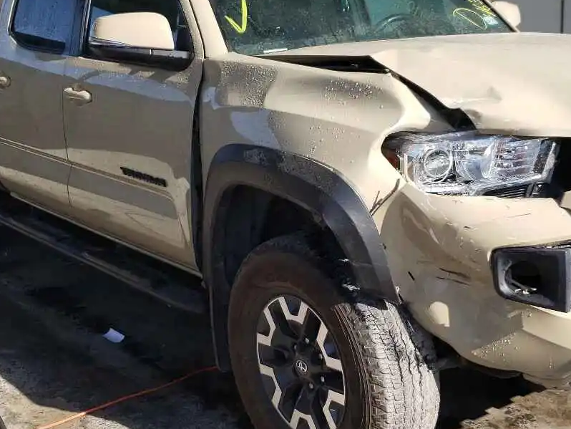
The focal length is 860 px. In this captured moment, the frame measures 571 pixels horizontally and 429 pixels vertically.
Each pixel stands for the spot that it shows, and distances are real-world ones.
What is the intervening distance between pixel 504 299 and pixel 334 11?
5.83ft

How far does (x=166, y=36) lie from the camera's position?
133 inches

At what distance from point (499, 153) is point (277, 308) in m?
0.95

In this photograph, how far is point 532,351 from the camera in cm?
241

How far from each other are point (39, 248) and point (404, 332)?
445 centimetres

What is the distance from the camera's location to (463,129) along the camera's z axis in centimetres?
252

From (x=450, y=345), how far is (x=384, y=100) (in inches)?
30.1

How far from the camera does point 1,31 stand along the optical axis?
16.5ft

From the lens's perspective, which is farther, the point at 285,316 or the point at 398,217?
the point at 285,316

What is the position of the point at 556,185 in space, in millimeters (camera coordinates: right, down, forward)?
(797, -86, 2510)

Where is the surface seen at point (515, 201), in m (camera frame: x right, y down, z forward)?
(0.66, -0.04, 2.44)

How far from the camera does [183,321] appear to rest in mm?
4895

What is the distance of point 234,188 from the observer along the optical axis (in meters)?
3.13

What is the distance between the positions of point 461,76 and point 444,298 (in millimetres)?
682

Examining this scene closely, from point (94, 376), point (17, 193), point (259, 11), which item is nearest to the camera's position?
point (259, 11)

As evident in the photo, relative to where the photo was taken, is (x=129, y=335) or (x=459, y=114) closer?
(x=459, y=114)

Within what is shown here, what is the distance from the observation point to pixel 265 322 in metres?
3.04

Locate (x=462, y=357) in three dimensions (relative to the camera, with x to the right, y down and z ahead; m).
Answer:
(0.54, 0.44, 2.63)

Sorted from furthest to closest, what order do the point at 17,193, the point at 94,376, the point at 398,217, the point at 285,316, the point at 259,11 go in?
the point at 17,193 → the point at 94,376 → the point at 259,11 → the point at 285,316 → the point at 398,217

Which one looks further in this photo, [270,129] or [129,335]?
[129,335]

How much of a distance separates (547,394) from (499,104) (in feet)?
5.68

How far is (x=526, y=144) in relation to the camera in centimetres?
249

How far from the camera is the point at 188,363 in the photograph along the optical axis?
4281mm
